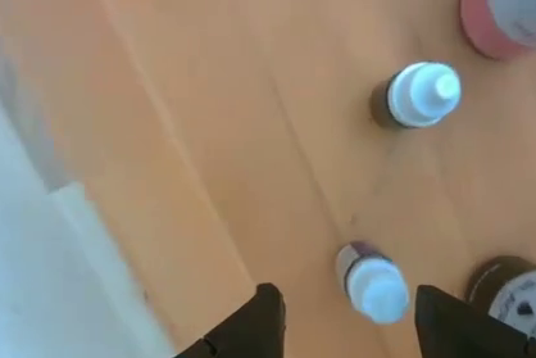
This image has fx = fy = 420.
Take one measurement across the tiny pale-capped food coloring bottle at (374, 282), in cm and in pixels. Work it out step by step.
Physical size ≈ 2.0 cm
Opposite edges: (345, 294), (402, 271)
Size in the image = √((402 − 345)² + (294 − 271)²) = 61 px
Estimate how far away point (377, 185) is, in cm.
15.7
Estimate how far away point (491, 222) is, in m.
0.163
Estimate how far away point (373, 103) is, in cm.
15.1
